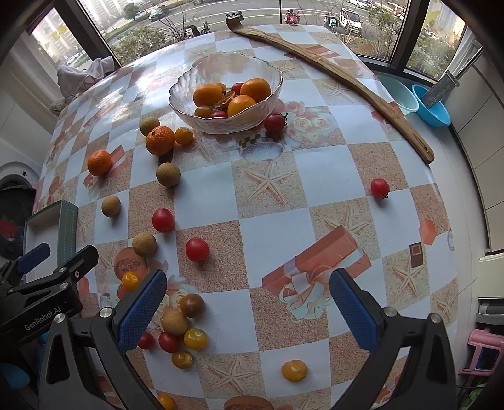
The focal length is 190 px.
Camera-to-bowl @ (228, 68) range in cm?
Approximately 20.3 cm.
Before I do anything, I need to know how wide the small round red tomato @ (197, 248) is. (Unit: cm)
Approximately 2.1 cm.
